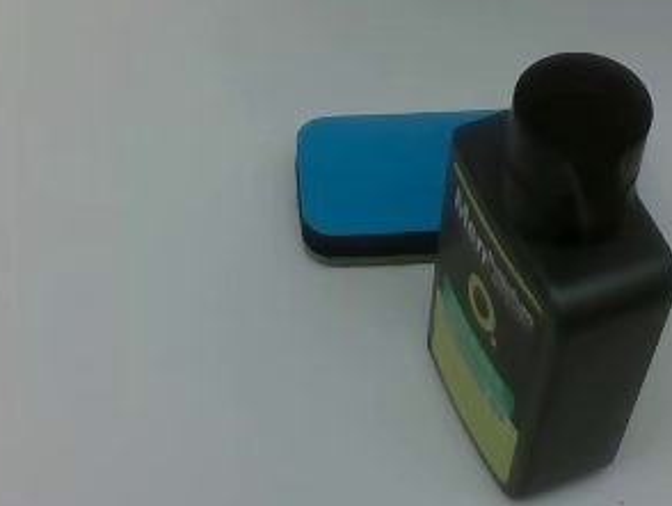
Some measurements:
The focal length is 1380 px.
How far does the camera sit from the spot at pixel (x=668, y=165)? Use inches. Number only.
18.7
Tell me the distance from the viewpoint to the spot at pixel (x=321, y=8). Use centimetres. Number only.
51.1
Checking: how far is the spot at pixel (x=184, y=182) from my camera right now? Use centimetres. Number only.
46.3
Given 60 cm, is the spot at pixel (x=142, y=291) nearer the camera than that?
Yes
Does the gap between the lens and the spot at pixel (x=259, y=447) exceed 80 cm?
No
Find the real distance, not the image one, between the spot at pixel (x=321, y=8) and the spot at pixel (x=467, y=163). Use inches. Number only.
7.2
